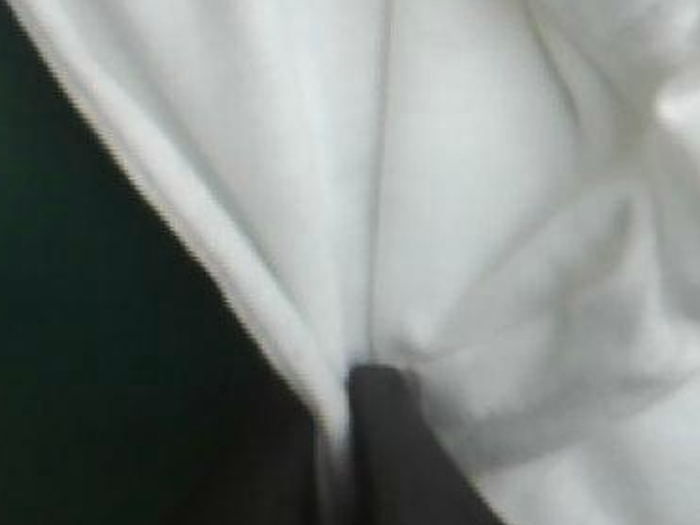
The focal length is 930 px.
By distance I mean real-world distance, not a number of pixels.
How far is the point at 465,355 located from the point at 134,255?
4.3 cm

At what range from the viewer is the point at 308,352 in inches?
4.48

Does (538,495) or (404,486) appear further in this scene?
(538,495)

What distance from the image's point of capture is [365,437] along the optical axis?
9.8 cm

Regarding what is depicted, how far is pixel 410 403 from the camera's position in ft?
0.351

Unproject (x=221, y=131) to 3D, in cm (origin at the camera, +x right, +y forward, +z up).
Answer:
(-1.5, 11.0, 1.6)

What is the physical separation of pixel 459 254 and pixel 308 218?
0.020 meters

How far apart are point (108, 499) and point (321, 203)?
4.5 centimetres

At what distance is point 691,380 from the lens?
4.84 inches

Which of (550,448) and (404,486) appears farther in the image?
(550,448)

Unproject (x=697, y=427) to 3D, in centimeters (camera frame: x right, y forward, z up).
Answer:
(4.5, 12.4, -2.1)

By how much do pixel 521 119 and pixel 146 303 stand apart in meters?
0.051

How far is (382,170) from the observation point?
0.115 m

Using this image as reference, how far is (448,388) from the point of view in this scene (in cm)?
12.0

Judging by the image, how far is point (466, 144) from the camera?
116 mm

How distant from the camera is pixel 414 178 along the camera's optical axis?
11.5cm

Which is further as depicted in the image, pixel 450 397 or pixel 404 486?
pixel 450 397

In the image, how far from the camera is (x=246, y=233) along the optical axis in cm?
11.3

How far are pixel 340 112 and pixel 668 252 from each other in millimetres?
45

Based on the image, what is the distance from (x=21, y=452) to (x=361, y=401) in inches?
1.63

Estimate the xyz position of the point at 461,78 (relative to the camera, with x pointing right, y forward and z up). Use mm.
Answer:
(14, 114, 23)
